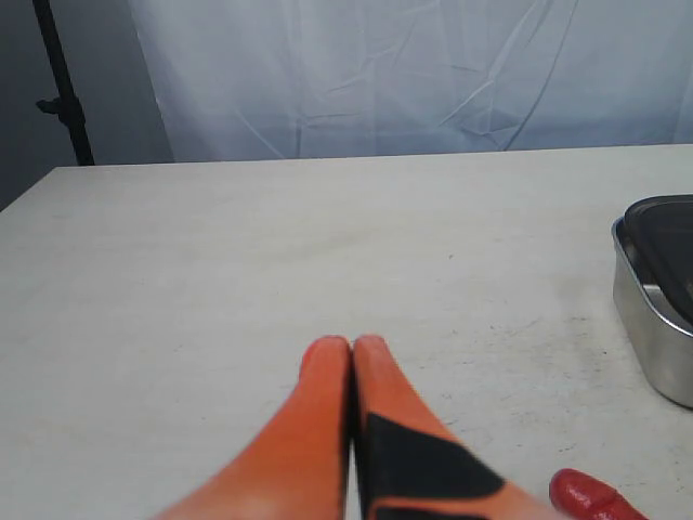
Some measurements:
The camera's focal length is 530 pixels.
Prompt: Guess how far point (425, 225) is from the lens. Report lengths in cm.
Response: Roughly 53 centimeters from the viewpoint.

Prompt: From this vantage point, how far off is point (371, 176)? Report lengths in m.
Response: 0.64 meters from the camera.

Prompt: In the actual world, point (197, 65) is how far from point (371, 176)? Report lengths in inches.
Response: Straight line: 11 inches.

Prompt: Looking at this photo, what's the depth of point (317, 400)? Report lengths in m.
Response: About 0.09 meters.

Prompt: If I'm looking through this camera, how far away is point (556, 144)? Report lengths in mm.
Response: The depth is 743 millimeters.

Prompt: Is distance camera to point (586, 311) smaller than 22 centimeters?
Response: no

